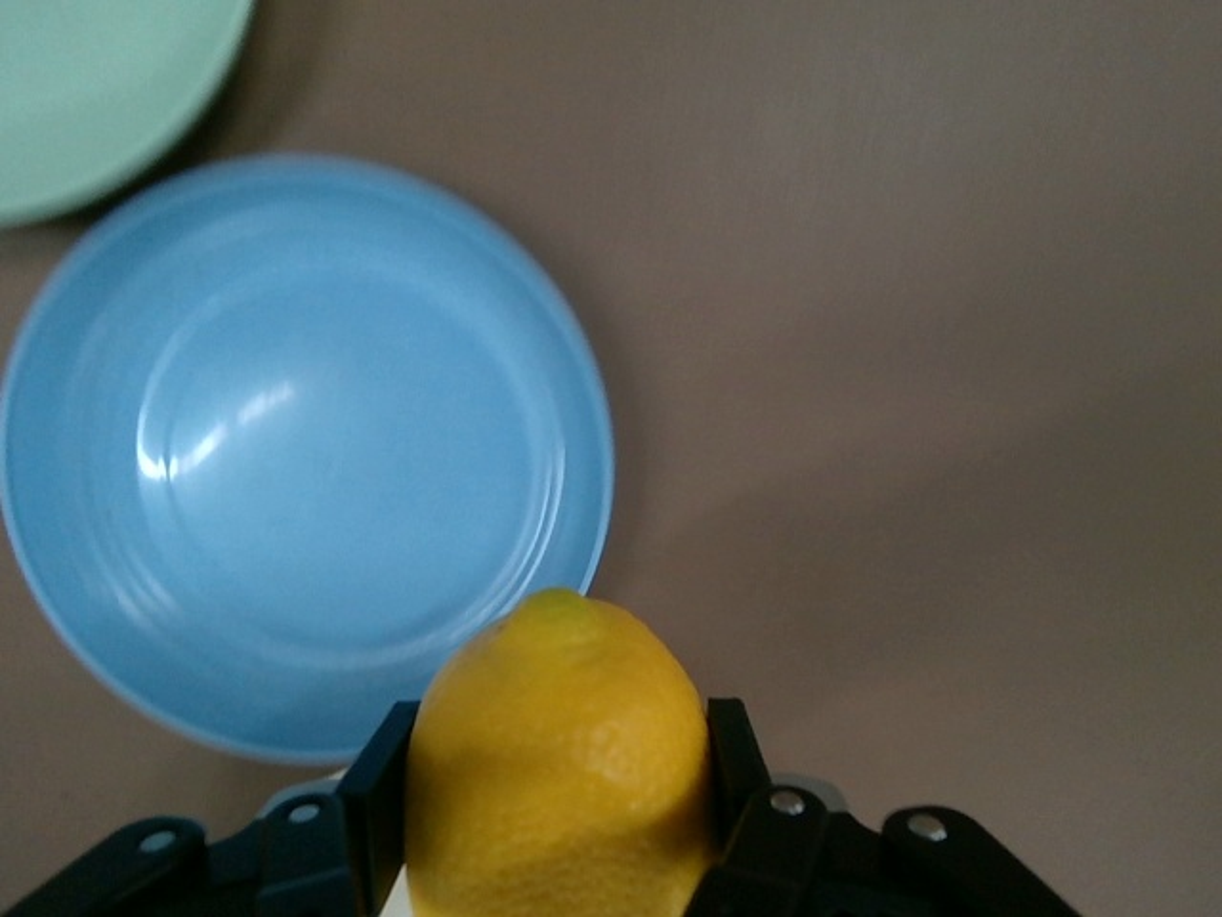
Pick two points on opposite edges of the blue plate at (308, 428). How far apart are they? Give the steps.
True span ≈ 18.5 cm
Edge pixels: (49, 616), (536, 265)
Apparent span = sqrt((536 - 49)^2 + (616 - 265)^2) = 600 px
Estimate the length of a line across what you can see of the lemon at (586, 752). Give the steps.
True span ≈ 5.4 cm
Edge pixels: (409, 752), (709, 752)
Apparent span = 709 - 409 = 300 px
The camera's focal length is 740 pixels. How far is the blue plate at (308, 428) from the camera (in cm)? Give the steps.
Distance = focal length * true span / apparent span = 740 * 18.5 / 600 = 22.8 cm
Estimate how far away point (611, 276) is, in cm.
25.6
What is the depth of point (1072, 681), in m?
0.283
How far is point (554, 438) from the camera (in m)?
0.246
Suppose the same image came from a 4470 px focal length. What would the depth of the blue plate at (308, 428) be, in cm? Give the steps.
Distance = focal length * true span / apparent span = 4470 * 18.5 / 600 = 137.8 cm
